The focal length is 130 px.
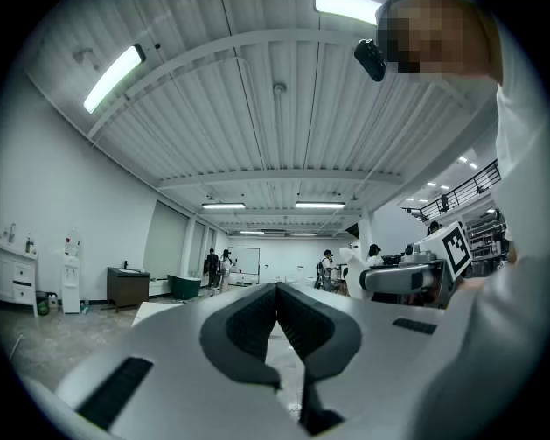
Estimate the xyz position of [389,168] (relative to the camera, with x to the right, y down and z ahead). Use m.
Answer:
(2.302, -1.038, 2.061)

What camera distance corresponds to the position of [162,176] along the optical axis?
2.500m

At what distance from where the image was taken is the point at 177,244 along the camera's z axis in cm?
386.0

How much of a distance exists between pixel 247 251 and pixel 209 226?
1.852 meters

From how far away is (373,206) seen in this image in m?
3.281

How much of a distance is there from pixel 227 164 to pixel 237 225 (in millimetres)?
3100

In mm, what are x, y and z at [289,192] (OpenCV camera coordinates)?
(371, -700, 3235)

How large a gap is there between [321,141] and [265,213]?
9.477ft

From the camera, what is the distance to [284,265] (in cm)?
501.8

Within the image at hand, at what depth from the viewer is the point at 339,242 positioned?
514.2 cm

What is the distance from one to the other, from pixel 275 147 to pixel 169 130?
5.509ft

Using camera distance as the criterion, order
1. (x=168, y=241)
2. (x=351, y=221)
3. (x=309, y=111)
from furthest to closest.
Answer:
1. (x=351, y=221)
2. (x=168, y=241)
3. (x=309, y=111)

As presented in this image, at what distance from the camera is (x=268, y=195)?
3.456 meters

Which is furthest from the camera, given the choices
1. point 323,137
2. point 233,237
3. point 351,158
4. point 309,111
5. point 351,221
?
point 233,237

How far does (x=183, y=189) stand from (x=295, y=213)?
11.187ft

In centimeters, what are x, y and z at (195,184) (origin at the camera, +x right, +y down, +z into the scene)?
(-170.3, -76.9, 252.6)

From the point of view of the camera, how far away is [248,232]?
16.630 ft

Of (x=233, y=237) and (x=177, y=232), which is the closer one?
(x=177, y=232)

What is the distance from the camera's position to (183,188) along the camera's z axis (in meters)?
3.087

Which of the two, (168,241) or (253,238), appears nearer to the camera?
(168,241)

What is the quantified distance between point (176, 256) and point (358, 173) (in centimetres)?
556.1

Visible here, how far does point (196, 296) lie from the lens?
344.9cm

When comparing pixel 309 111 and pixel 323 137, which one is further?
pixel 323 137
